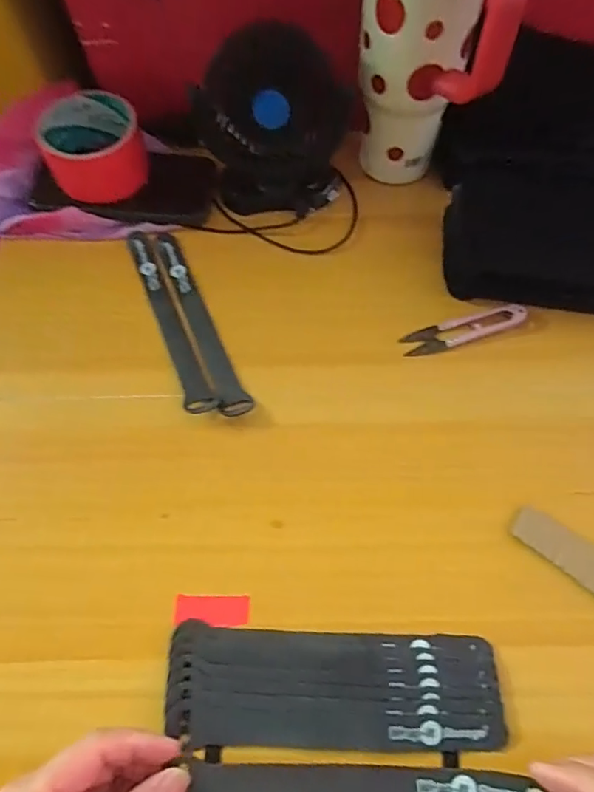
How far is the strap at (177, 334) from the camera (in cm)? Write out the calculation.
Edge pixels: (132, 232), (204, 413)
Physical span: about 16.1 cm
Span in pixels = sqrt((204 - 132)^2 + (413 - 232)^2) = 195 px
Focal length: about 510 px
Distance from the camera = focal length * physical span / span in pixels = 510 * 16.1 / 195 = 42.1 cm
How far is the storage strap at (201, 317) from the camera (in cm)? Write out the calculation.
Edge pixels: (157, 239), (242, 416)
Physical span: about 16.2 cm
Span in pixels = sqrt((242 - 157)^2 + (416 - 239)^2) = 196 px
Distance from the camera = focal length * physical span / span in pixels = 510 * 16.2 / 196 = 42.2 cm
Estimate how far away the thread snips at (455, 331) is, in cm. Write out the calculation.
Edge pixels: (404, 353), (527, 316)
Physical span: about 10.2 cm
Span in pixels = sqrt((527 - 404)^2 + (353 - 316)^2) = 128 px
Distance from the camera = focal length * physical span / span in pixels = 510 * 10.2 / 128 = 40.6 cm
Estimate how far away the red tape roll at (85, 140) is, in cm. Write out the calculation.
Edge pixels: (92, 89), (92, 204)
Physical span: about 10.2 cm
Span in pixels = 204 - 89 = 115 px
Distance from the camera = focal length * physical span / span in pixels = 510 * 10.2 / 115 = 45.2 cm
